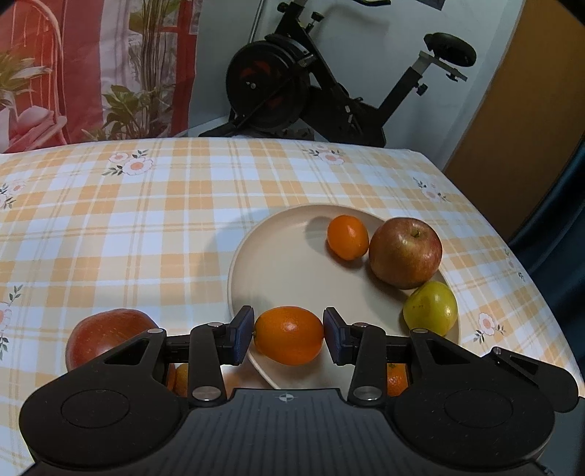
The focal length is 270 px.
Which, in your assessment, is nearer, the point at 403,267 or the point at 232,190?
the point at 403,267

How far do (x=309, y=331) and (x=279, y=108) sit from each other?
123.4 cm

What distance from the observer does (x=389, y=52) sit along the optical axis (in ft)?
3.162

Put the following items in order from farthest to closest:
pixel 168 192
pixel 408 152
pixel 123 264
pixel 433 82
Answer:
1. pixel 433 82
2. pixel 408 152
3. pixel 168 192
4. pixel 123 264

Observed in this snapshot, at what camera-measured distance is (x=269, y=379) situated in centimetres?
13.4

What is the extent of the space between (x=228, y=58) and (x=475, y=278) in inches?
58.11

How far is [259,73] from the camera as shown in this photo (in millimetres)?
1079

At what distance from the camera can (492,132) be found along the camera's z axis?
1.762 ft

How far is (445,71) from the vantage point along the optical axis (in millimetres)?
877

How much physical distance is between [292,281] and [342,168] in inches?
8.60

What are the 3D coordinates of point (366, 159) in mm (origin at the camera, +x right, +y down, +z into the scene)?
(127, -141, 409)

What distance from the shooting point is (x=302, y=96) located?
3.502 ft

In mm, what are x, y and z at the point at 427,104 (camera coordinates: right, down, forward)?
(659, -666, 1024)

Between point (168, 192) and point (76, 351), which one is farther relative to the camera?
point (168, 192)

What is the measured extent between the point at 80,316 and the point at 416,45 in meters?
1.412

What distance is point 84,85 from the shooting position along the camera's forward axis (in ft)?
1.356

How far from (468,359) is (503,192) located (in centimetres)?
81.0

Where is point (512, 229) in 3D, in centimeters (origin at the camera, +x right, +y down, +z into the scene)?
(69.8, -5.8, 63.0)

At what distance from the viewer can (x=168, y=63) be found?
624 millimetres

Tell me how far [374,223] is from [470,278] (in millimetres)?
152

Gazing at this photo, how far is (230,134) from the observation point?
4.236 feet

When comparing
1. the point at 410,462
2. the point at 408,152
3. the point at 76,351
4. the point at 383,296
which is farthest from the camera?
the point at 408,152

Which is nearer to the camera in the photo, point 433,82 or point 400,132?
point 433,82
